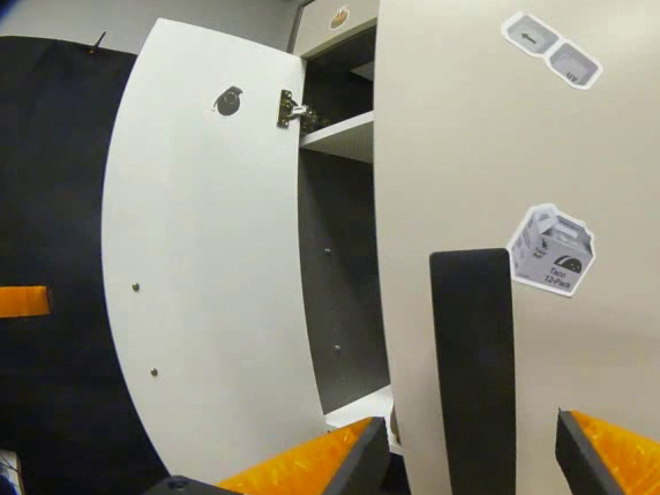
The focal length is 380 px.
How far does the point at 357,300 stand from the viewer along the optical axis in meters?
0.592

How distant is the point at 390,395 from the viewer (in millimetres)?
569

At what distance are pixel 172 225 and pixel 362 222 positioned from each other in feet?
1.076

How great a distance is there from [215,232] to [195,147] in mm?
120

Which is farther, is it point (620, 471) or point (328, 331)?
point (328, 331)

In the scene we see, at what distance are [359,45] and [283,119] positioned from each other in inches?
7.02

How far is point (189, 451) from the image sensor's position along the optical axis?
355mm

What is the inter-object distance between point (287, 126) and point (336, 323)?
337 mm

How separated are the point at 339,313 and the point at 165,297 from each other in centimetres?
27.5

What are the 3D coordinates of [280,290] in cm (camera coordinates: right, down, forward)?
(-6.7, 6.2, 48.7)

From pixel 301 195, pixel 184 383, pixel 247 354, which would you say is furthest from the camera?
pixel 301 195

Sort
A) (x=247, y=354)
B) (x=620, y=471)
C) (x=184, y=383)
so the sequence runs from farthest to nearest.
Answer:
(x=247, y=354) → (x=184, y=383) → (x=620, y=471)

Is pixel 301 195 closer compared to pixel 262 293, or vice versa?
pixel 262 293

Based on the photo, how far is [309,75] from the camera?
21.62 inches

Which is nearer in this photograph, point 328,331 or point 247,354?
point 247,354

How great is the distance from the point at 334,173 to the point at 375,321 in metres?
0.285

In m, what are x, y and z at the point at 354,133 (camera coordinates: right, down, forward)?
(0.026, -0.178, 0.491)

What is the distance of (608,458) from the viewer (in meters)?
0.074

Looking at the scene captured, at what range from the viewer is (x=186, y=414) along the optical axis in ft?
1.208

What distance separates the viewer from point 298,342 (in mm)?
493

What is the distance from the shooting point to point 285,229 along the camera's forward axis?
504 mm

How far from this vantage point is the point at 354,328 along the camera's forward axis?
581 millimetres

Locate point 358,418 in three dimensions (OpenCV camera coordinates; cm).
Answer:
(2.3, 28.1, 49.1)
